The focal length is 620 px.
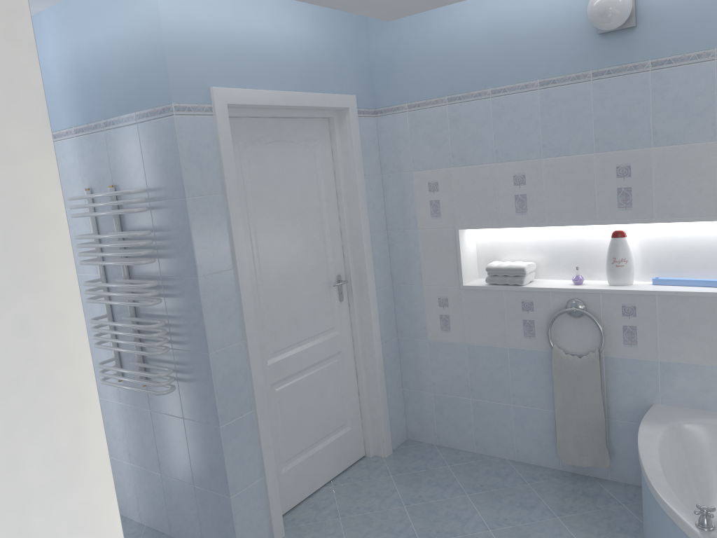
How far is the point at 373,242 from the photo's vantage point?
3619mm

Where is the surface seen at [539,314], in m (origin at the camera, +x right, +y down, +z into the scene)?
(0.95, 0.24, 3.26)

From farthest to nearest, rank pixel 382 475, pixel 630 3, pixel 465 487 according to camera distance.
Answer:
1. pixel 382 475
2. pixel 465 487
3. pixel 630 3

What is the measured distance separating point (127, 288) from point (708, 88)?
8.82 feet

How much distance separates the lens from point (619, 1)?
2591 mm

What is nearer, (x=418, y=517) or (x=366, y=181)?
(x=418, y=517)

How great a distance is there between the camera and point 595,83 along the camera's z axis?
9.47 feet

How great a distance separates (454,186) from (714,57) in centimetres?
133

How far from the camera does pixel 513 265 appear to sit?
3332mm

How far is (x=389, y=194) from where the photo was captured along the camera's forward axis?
3.67 metres

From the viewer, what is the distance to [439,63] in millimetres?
3331

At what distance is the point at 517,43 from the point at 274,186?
4.58 feet

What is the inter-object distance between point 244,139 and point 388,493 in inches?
77.7

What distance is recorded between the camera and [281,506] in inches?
125

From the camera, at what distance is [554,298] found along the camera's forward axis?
3.20 metres

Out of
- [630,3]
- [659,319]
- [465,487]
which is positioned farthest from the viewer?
[465,487]

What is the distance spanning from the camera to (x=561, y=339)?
3215mm

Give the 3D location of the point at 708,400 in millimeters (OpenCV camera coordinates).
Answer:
(1607, 603, 2853)

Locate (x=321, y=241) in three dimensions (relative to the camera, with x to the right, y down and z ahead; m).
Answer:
(-0.20, -0.15, 3.43)

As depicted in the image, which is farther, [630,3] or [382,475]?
[382,475]

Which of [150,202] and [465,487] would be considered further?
[465,487]

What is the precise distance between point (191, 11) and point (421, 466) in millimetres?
2632

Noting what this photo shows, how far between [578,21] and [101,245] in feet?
7.86
